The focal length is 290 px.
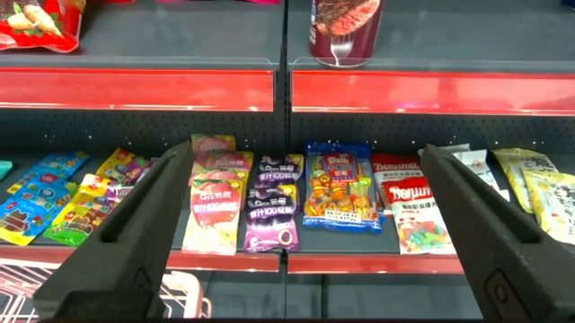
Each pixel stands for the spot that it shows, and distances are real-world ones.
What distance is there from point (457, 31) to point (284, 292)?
81.6 centimetres

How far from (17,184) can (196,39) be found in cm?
67.3

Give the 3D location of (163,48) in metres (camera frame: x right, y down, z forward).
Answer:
(-0.129, -0.123, 0.297)

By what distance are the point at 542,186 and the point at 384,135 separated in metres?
0.37

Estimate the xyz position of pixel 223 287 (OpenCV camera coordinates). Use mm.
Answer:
(-201, 368, 896)

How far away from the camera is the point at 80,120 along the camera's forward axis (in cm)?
68.6

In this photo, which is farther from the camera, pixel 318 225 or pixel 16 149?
pixel 16 149

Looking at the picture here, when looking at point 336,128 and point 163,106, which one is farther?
point 336,128

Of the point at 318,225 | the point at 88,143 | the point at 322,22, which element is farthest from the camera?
the point at 88,143

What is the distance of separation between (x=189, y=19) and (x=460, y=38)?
12.30 inches

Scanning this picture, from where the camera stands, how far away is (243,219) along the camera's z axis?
2.038ft

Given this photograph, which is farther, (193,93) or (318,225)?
(318,225)

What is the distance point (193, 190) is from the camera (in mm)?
633

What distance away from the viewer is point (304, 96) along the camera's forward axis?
0.28 meters

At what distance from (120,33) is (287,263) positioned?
0.47 m

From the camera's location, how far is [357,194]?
635mm

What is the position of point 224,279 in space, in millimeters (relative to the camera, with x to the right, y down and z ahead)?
(-201, 349, 912)

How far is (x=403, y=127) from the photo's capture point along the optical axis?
720mm

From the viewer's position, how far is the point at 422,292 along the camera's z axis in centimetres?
91.0

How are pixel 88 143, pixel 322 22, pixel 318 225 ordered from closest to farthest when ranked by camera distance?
pixel 322 22 < pixel 318 225 < pixel 88 143

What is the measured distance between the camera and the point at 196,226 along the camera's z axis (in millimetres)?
598

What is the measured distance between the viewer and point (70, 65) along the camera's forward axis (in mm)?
282

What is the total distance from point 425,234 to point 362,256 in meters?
0.14
